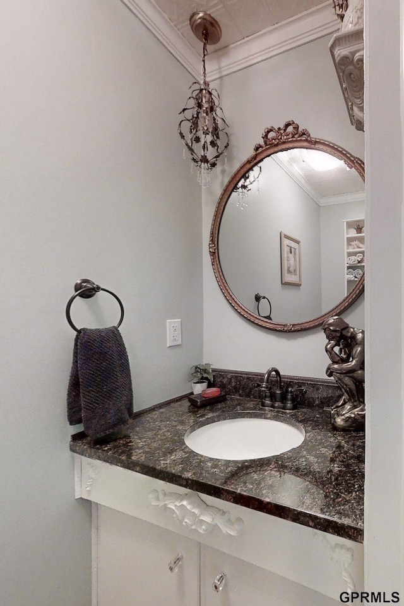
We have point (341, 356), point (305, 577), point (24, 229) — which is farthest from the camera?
point (341, 356)

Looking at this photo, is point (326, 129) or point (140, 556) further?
point (326, 129)

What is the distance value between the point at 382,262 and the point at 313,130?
1.11m

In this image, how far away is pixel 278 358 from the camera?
4.66ft

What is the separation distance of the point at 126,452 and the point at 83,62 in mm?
1183

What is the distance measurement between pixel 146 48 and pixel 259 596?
5.83 feet

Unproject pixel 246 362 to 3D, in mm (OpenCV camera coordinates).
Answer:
(198, 263, 1501)

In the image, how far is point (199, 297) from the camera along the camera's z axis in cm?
160

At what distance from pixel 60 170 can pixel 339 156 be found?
1006mm

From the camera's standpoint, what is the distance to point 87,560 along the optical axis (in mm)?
1035

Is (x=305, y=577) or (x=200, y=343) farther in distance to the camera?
(x=200, y=343)

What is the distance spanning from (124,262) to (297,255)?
0.69 meters

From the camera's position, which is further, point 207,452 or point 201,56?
point 201,56

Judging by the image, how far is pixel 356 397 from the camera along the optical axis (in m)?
1.06

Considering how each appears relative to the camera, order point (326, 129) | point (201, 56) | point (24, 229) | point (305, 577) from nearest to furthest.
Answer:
1. point (305, 577)
2. point (24, 229)
3. point (326, 129)
4. point (201, 56)

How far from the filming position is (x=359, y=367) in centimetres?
103

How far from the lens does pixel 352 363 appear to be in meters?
1.04

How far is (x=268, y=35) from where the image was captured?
1438 mm

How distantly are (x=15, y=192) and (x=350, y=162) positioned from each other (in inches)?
44.9

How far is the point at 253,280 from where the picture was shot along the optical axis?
1466 millimetres

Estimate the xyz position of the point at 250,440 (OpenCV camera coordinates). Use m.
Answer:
(0.18, 0.50, 1.23)

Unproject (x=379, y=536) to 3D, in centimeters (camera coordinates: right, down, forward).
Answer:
(25, 33, 48)

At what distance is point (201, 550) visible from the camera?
0.83m
